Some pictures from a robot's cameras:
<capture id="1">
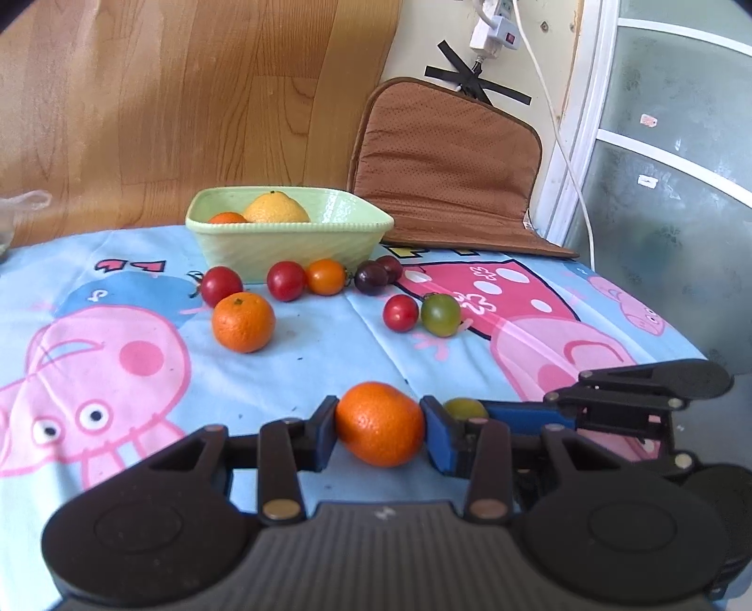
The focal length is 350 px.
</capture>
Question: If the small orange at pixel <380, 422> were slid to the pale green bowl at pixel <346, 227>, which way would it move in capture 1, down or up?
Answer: up

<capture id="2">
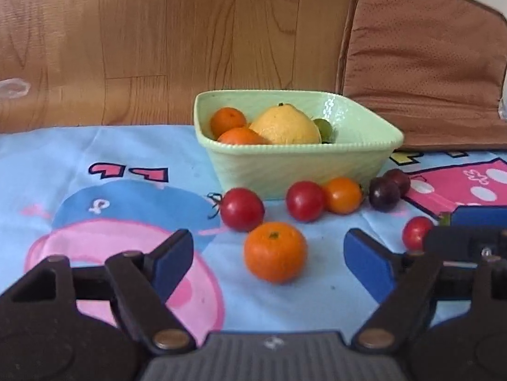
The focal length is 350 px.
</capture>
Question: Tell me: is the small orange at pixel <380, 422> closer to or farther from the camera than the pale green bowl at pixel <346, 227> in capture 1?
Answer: closer

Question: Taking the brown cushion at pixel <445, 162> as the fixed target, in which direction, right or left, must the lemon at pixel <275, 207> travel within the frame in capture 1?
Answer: right

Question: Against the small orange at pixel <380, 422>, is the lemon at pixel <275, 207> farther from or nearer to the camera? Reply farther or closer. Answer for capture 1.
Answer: farther

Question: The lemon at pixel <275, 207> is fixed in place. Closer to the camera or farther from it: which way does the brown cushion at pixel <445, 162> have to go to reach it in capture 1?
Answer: closer

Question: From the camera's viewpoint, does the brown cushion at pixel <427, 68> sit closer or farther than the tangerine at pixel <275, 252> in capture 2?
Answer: farther

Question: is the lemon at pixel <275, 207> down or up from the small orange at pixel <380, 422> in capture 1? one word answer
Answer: up

